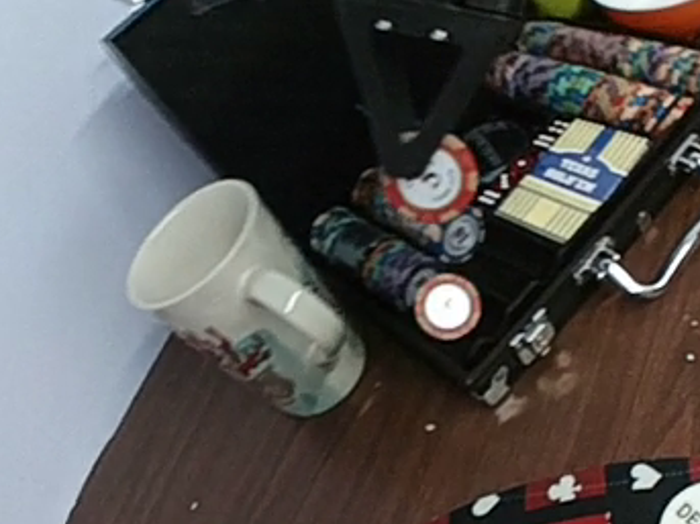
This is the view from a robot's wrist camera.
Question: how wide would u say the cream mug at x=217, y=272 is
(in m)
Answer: 0.076 metres.

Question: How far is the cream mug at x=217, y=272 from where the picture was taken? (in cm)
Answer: 33.1 centimetres.

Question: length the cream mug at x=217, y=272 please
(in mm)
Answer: 156 millimetres.

